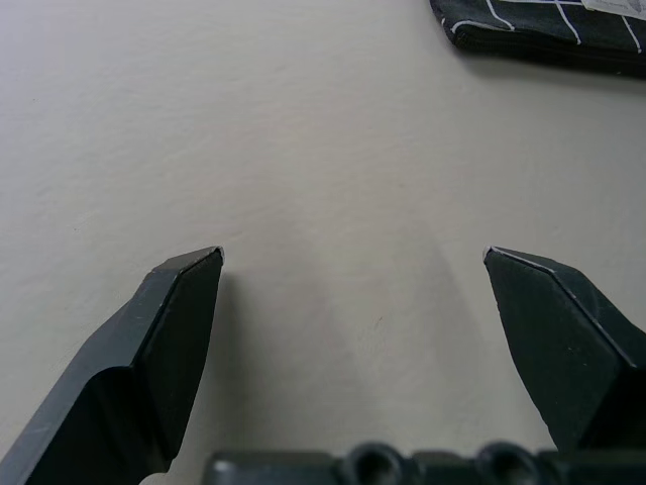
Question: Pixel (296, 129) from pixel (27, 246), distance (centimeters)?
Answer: Approximately 8.7 centimeters.

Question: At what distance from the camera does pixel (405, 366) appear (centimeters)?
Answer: Approximately 10.5 centimeters.

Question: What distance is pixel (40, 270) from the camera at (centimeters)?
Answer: Approximately 9.8 centimeters.

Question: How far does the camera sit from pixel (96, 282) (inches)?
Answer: Approximately 3.9 inches.

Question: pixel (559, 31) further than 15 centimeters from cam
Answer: Yep.

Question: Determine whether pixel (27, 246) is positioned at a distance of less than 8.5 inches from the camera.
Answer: Yep.

